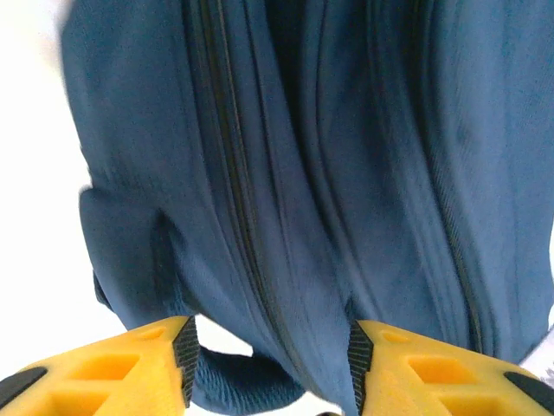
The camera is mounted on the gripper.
How long is a straight line from the fingertips to the zipper @ column 206, row 42? Use inches.
Answer: 3.1
How far am I from the backpack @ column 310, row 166, measured at the fingertips? Use inches.
Answer: 2.0
